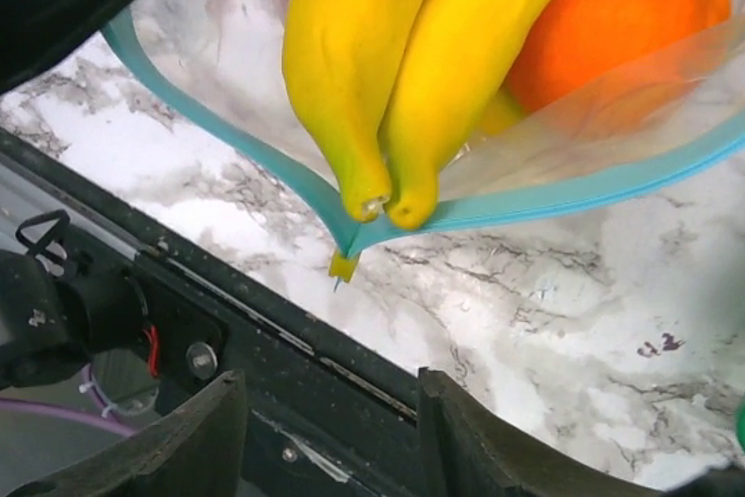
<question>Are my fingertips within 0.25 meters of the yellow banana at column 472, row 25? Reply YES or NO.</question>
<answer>YES</answer>
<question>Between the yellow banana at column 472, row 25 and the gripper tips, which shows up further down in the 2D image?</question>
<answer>the gripper tips</answer>
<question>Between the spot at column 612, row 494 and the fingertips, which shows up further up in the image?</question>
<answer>the fingertips</answer>
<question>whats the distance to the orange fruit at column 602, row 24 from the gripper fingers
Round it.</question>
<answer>0.13 meters</answer>
